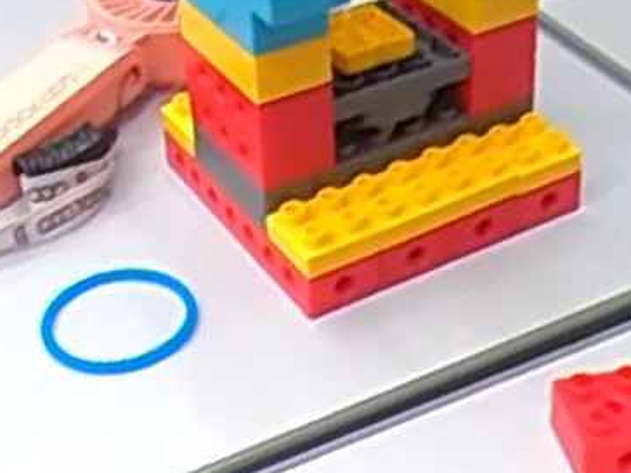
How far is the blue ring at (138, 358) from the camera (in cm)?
48.7
